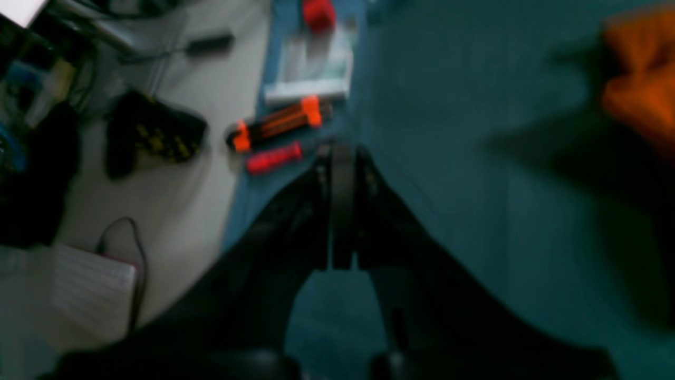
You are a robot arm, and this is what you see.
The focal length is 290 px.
Q: I'm trying to tell which is farther from the camera, the spot at (648, 15) or the spot at (131, 306).
A: The spot at (131, 306).
Q: Tell me the distance between the camera and the spot at (202, 162). I need it in inches.
A: 17 inches.
Q: How far are the spot at (587, 160) and the spot at (109, 64) from each other in inches?
A: 41 inches.
